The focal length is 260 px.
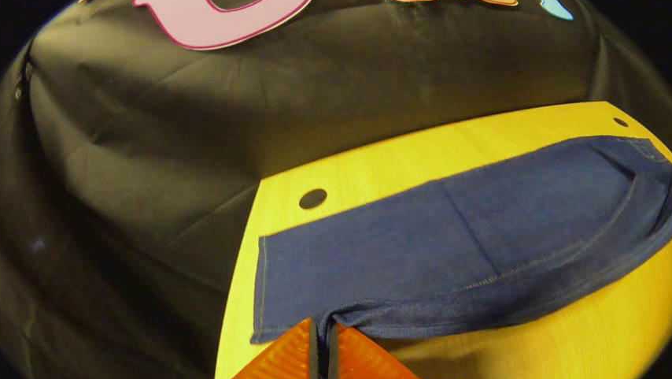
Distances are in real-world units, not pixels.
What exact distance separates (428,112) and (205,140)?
17.88 inches

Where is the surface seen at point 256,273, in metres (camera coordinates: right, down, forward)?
(-0.119, 0.141, 0.343)

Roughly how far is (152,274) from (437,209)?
0.71 metres

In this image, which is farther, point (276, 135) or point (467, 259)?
point (276, 135)

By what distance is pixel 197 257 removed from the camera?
58.2cm

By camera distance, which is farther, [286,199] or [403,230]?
[286,199]

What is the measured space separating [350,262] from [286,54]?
386mm

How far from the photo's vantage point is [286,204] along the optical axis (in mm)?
477

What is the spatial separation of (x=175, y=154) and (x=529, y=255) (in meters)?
0.63

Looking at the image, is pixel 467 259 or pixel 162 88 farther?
pixel 162 88

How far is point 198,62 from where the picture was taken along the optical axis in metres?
0.34

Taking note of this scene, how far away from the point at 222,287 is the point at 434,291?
26.17 inches

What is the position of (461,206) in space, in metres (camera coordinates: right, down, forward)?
(0.169, 0.022, 0.309)

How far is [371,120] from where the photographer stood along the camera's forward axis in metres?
0.48

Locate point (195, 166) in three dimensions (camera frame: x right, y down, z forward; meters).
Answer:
(-0.300, -0.065, 0.483)

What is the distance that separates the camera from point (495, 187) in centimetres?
31.2

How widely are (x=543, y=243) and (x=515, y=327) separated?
11.8 centimetres

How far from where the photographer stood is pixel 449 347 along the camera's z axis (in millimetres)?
178

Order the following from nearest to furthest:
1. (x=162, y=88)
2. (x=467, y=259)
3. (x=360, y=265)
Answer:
(x=467, y=259)
(x=360, y=265)
(x=162, y=88)

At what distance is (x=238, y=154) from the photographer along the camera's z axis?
0.50m

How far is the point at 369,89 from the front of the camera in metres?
0.43

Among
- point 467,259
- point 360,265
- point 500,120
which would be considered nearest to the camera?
point 467,259

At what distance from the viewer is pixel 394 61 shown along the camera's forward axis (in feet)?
1.28
